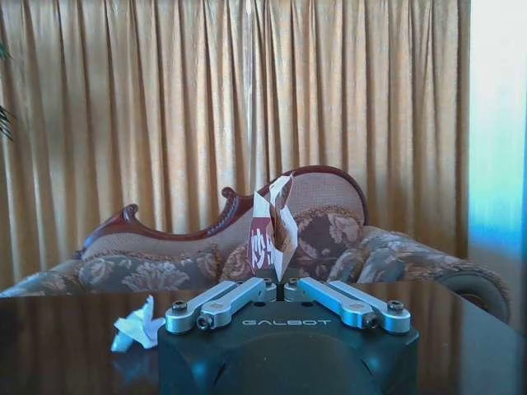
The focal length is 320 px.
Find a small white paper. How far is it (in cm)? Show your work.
Location: (137, 327)
Opposite edges: (126, 317), (149, 347)
Span in the image = sqrt((149 - 126)**2 + (347 - 317)**2) = 38 px
True span ~ 5.4 cm
Distance = focal length * true span / span in the image = 320 * 5.4 / 38 = 45.5 cm
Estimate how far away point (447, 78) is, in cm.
240.7
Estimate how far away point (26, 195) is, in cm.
234.4
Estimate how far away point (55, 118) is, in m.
2.309
